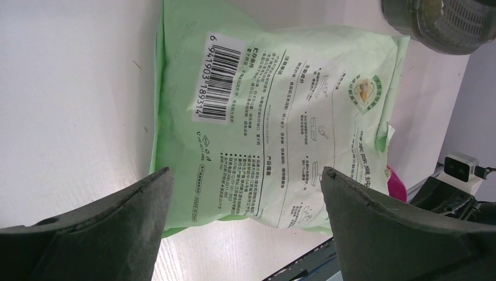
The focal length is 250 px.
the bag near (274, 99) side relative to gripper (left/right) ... right
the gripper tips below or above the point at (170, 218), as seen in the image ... above
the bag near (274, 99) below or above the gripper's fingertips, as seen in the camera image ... above
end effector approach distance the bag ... 0.097 metres
